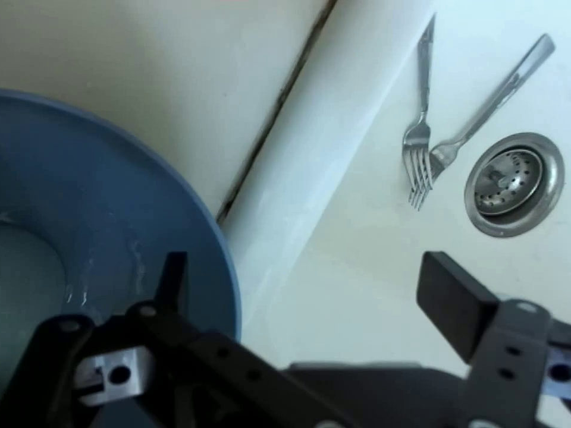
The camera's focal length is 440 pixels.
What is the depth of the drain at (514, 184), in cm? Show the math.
Actual span ≈ 11.2 cm
Edge pixels: (474, 225), (554, 145)
Apparent span = √((554 - 474)² + (225 - 145)²) = 113 px
Depth = focal length · actual span / apparent span = 440 · 11.2 / 113 = 43.6 cm
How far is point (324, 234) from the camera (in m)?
0.43
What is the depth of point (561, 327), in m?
0.12
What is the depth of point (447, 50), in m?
0.40
